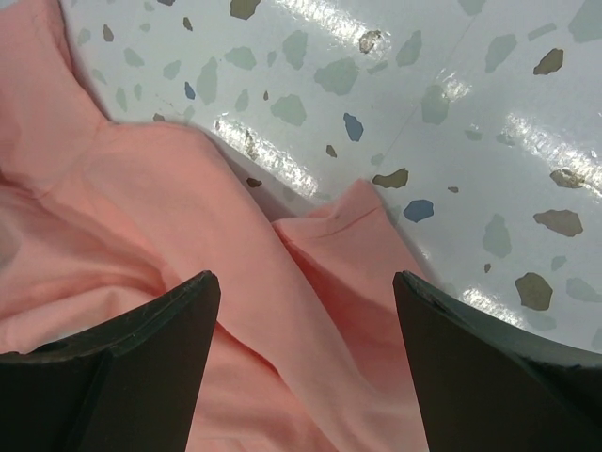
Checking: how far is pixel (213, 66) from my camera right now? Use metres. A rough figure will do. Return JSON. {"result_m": 0.22}
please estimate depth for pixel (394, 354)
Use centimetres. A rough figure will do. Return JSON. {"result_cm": 20}
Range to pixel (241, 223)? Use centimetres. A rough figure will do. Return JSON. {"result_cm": 21}
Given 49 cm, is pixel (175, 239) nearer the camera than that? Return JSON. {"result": true}
